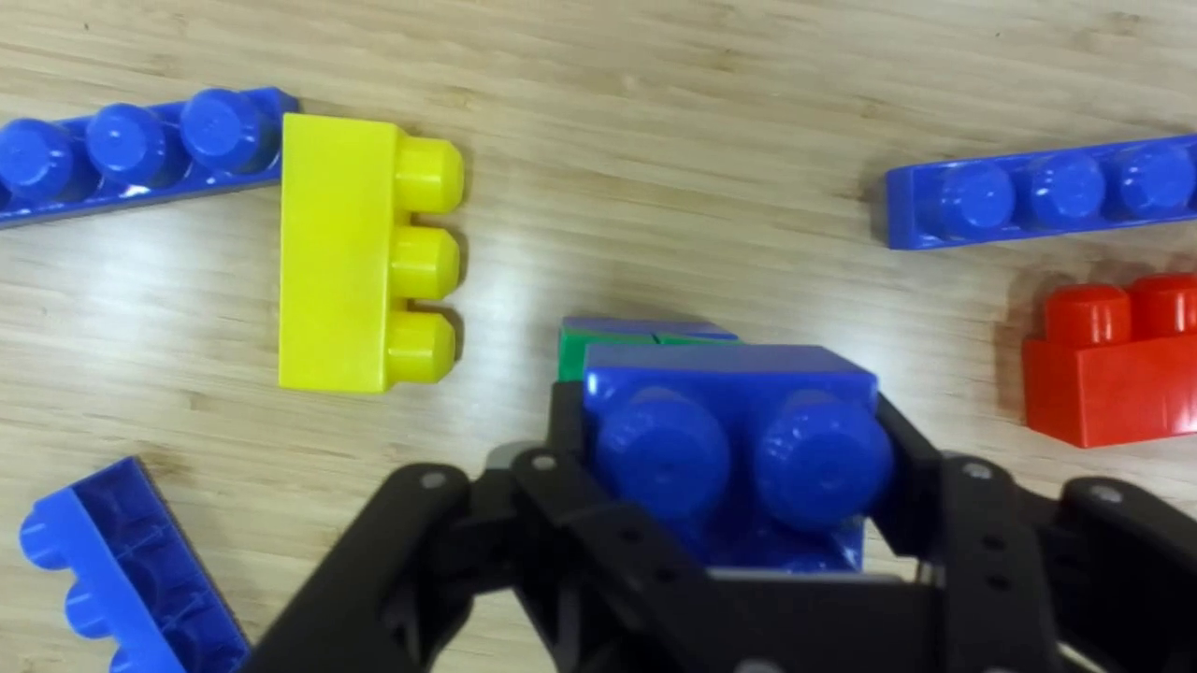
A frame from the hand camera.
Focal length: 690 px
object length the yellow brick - 4 in
